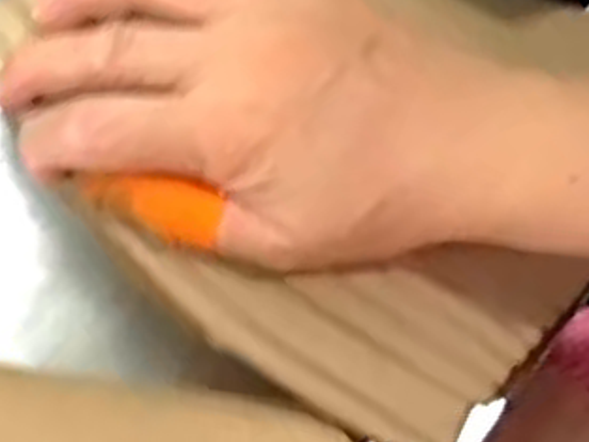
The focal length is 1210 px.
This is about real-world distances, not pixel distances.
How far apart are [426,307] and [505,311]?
0.029 m

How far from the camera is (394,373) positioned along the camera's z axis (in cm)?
39.2

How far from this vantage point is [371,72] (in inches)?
13.97

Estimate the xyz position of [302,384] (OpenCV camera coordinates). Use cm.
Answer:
(0.2, 5.2, 38.3)

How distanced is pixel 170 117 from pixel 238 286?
0.063 metres

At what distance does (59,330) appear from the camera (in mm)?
478

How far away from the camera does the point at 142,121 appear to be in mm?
344

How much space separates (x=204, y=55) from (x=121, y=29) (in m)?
0.028

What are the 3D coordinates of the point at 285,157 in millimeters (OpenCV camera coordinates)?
(-3, -18, 347)

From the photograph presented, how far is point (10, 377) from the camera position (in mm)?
381

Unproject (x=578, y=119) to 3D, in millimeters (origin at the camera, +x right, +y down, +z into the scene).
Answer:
(80, -29, 356)

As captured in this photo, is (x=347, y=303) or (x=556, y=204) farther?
(x=347, y=303)

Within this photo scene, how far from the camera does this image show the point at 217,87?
0.346 meters

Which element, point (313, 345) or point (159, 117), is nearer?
point (159, 117)

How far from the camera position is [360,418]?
1.275 feet

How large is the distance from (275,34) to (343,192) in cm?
5.0

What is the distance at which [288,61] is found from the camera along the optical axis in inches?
13.73

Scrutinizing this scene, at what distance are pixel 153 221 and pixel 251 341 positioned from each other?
0.163 feet

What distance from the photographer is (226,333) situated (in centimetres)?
37.6
